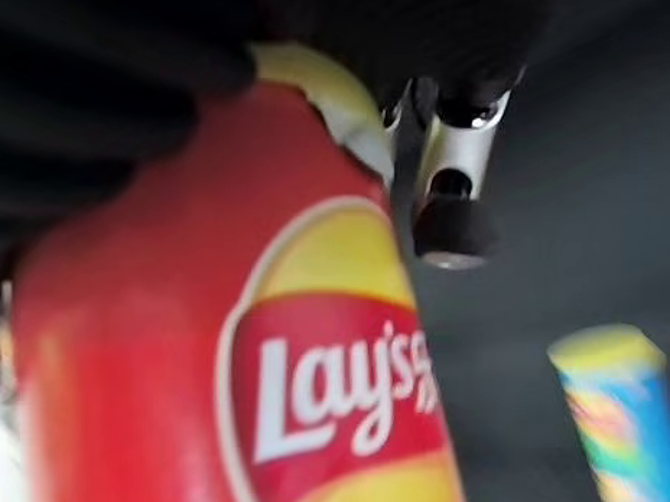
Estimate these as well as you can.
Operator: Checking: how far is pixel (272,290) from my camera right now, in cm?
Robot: Estimated at 6.0 centimeters.
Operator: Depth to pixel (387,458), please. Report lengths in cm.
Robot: It's 5.9 centimeters away.
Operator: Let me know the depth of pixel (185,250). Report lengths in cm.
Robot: Roughly 5.9 centimeters.
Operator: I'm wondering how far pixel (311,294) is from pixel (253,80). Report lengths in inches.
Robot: Straight line: 1.2 inches.
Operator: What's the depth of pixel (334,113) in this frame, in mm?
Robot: It's 73 millimeters away.
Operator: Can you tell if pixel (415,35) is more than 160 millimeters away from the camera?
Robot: nope
